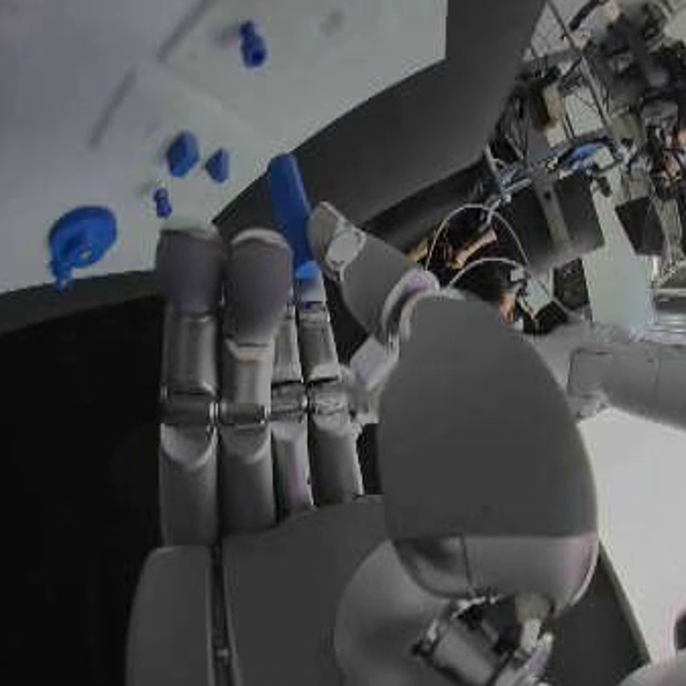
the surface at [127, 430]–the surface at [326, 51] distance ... 70.0 centimetres
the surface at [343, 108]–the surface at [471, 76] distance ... 15.6 centimetres
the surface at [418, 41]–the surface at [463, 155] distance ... 36.5 centimetres
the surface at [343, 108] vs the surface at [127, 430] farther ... the surface at [127, 430]
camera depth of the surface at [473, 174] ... 114.6 centimetres
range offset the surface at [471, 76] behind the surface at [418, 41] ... 6.4 centimetres
